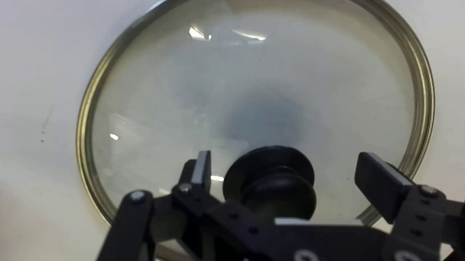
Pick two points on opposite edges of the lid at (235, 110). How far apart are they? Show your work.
Actual span ≈ 24.2 cm
Opposite edges: (81, 110), (433, 112)
Apparent span = √((433 - 81)² + (112 - 110)²) = 352 px
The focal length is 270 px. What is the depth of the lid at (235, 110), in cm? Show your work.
Distance from the camera = focal length · actual span / apparent span = 270 · 24.2 / 352 = 18.6 cm
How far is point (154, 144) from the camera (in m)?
0.191
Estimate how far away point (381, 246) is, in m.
0.083
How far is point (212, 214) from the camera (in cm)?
8.9
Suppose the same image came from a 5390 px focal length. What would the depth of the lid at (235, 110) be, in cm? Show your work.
Distance from the camera = focal length · actual span / apparent span = 5390 · 24.2 / 352 = 370.6 cm
